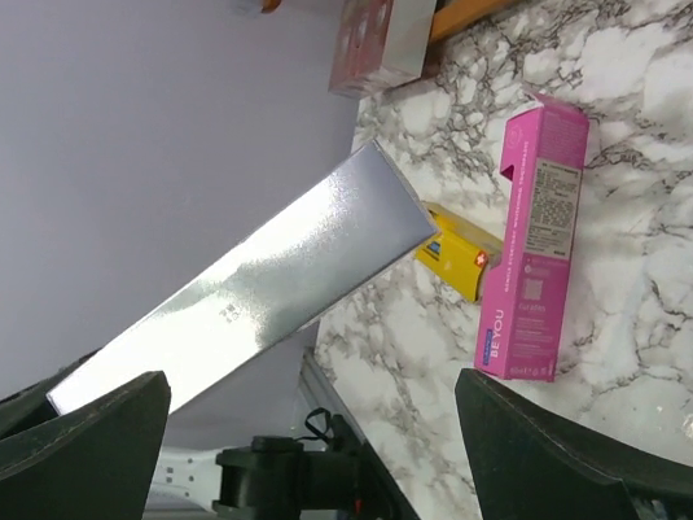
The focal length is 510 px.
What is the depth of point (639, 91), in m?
0.268
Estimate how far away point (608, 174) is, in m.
0.282
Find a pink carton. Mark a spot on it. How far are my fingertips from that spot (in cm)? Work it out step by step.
Where the fingertips would meet: at (310, 381), depth ≈ 14.9 cm
Pink carton: at (544, 143), depth ≈ 28.9 cm
Ahead = object depth - fingertip depth = 28.9 - 14.9 = 14.0 cm
Right of the fingertips ≈ 12.8 cm
Down from the fingertips ≈ -11.7 cm
Distance = sqrt(ahead^2 + right^2 + down^2) = sqrt(14.0^2 + 12.8^2 + (-11.7)^2) = 22.3 cm
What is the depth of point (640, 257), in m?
0.258
